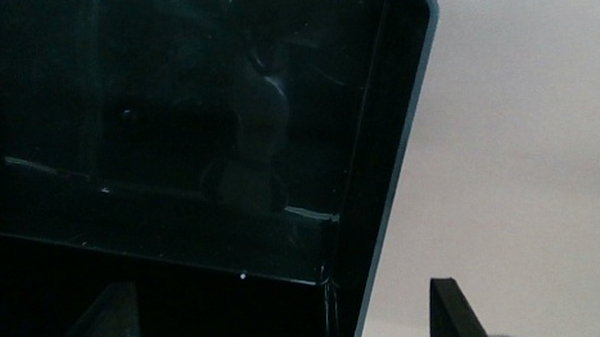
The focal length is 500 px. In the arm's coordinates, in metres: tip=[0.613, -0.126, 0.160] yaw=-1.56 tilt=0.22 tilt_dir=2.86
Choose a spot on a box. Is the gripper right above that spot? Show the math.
Box: at (175, 117)
Spot straight below the gripper: (313, 115)
Offset right in the image ~ -0.092 m
Offset up in the image ~ -0.002 m
Image right, in the arm's axes = (cos(yaw), sin(yaw)) = (cos(-1.56), sin(-1.56)) = (0.011, -1.000)
Image up, in the arm's axes = (-sin(yaw), cos(yaw)) = (1.000, 0.011)
Move = offset right * image right + offset up * image up = -0.092 * (0.011, -1.000) + (-0.002) * (1.000, 0.011) = (-0.003, 0.092) m
New position = tip + move = (0.613, -0.126) + (-0.003, 0.092) = (0.610, -0.034) m
Distance to move = sqrt((-0.003)**2 + 0.092**2) = 0.092 m
Lined up (within 0.02 m)? 0.092 >= 0.02, so no
